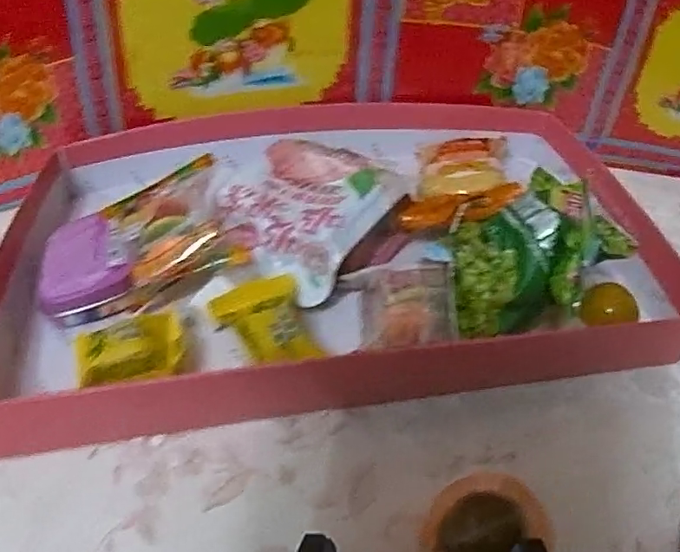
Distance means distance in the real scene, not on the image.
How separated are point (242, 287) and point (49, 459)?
9.2 cm

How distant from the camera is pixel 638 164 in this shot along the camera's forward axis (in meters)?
0.333

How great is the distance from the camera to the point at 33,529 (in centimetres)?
13.7

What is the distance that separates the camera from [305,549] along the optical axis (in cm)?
10.4

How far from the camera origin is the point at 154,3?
23.1 centimetres

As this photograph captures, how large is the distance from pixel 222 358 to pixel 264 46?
0.166 m

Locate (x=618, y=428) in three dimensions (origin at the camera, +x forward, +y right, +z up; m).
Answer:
(0.166, 0.100, -0.051)

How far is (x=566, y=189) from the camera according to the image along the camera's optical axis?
180mm

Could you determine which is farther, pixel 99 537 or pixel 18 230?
pixel 18 230

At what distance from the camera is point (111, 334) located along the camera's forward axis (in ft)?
0.566

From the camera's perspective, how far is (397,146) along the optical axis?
29.6cm

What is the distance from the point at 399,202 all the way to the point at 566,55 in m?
0.158

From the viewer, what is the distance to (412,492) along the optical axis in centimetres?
14.9

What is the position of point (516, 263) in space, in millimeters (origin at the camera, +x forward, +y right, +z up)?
(168, 57, 5)

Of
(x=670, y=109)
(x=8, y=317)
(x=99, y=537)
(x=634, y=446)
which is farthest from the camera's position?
(x=670, y=109)

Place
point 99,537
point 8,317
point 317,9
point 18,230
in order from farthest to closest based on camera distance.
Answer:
point 317,9 > point 18,230 > point 8,317 > point 99,537

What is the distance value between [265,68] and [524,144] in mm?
154

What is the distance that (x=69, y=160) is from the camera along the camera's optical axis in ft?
0.862

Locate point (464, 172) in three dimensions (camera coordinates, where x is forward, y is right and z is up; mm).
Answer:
(224, 52, 46)

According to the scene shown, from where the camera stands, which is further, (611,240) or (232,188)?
(232,188)

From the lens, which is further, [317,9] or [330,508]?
[317,9]

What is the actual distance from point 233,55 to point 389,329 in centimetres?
17.5

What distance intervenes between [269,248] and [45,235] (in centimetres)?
12.6
